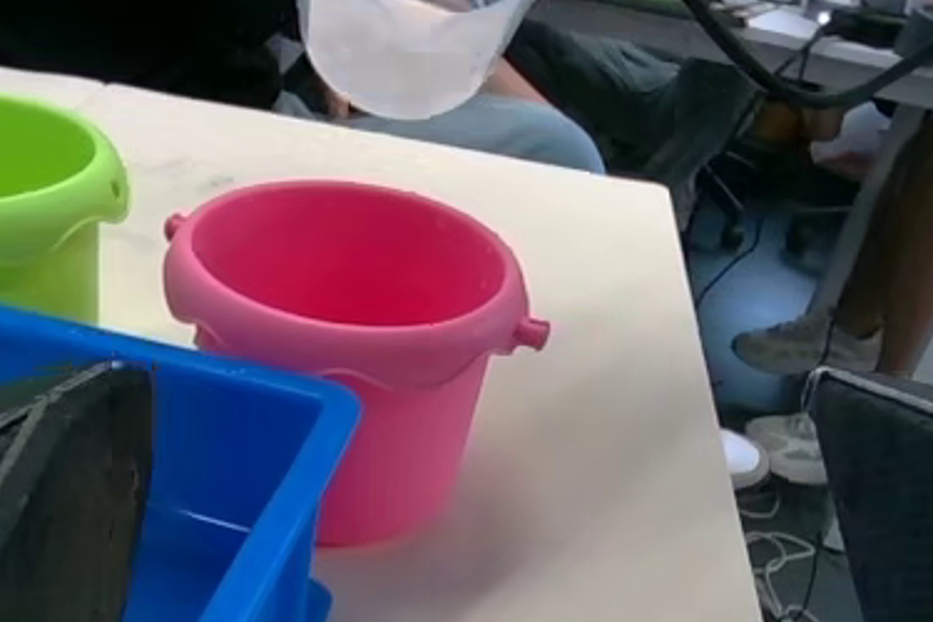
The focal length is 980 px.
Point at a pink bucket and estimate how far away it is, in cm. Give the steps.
Location: (376, 289)
Edge pixels: (278, 185), (459, 462)
Span in pixels = sqrt((459 - 278)^2 + (462 - 185)^2) = 331 px
Real span: about 11.8 cm
Depth = focal length * real span / span in pixels = 980 * 11.8 / 331 = 34.9 cm
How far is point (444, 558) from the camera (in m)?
0.342
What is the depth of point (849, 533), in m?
0.093
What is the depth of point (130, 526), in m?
0.090
